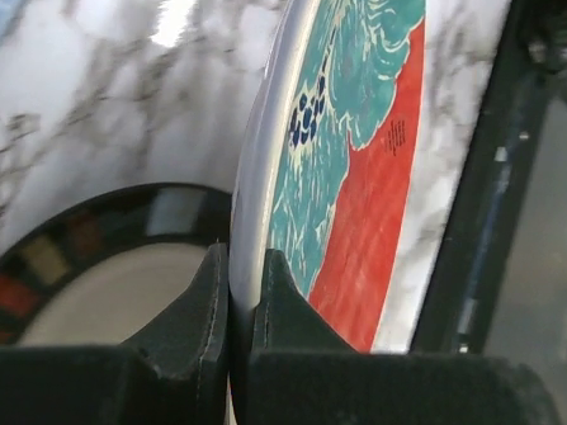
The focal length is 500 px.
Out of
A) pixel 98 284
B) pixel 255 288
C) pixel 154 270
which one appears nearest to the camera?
pixel 255 288

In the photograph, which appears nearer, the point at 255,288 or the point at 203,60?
the point at 255,288

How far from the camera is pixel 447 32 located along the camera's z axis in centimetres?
43.7

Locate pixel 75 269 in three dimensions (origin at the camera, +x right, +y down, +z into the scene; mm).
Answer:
(-95, 26, 224)

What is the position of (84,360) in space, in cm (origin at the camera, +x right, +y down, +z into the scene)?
(-1.4, 1.0, 3.4)

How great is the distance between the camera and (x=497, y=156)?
518mm

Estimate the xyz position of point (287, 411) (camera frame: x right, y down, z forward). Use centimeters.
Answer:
(0.0, 1.3, 3.2)

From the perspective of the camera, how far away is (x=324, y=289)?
0.214m

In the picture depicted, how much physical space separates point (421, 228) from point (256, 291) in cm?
35.8

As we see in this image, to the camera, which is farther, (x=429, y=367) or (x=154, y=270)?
(x=154, y=270)

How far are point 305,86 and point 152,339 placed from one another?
0.290 feet

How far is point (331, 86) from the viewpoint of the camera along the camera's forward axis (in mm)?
178

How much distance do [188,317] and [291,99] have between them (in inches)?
1.81

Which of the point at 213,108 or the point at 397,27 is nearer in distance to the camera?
the point at 397,27

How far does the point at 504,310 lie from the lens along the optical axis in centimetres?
55.4

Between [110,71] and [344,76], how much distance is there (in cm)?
12.4

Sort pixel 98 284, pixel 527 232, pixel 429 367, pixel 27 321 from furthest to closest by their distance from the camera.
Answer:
1. pixel 527 232
2. pixel 98 284
3. pixel 27 321
4. pixel 429 367

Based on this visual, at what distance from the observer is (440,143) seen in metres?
0.447

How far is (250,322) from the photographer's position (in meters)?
0.092

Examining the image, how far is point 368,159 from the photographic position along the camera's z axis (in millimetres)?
236

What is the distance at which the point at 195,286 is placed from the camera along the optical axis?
0.109 m

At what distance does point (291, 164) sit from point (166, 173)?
0.454 feet

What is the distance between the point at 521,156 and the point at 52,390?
0.593 metres
